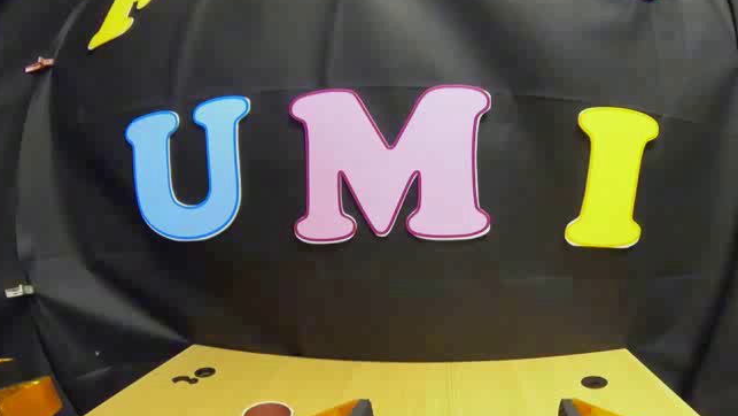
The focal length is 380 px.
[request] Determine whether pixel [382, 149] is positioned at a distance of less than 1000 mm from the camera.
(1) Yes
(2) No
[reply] 1
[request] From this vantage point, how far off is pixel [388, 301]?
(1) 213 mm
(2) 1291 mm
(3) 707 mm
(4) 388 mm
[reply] 3
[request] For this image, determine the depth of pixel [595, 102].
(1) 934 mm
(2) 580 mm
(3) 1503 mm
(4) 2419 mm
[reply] 2
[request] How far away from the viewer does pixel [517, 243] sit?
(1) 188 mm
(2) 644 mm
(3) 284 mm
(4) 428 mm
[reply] 2
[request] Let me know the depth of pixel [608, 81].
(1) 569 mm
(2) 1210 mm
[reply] 1
